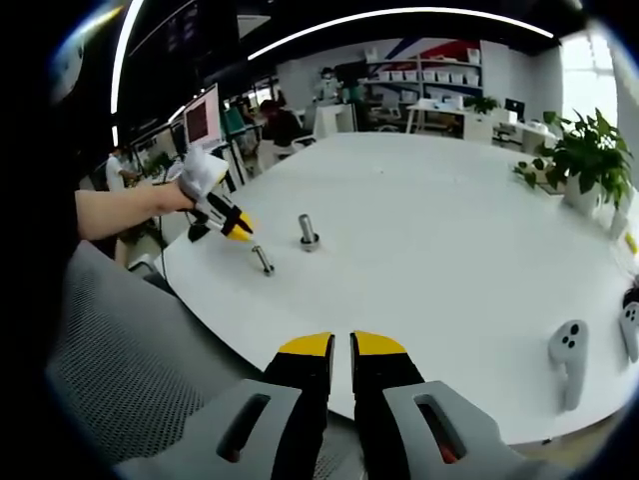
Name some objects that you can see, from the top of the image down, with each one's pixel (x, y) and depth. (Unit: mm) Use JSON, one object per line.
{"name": "computer monitor", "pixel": [348, 74], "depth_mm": 3226}
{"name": "green potted plant", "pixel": [481, 105], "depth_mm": 2132}
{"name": "white desk", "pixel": [415, 107], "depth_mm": 2449}
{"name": "computer monitor", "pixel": [202, 115], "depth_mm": 626}
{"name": "white desk", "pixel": [329, 119], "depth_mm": 3460}
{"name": "metal bolt", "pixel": [310, 240], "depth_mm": 377}
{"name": "white desk", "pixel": [430, 245], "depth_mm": 349}

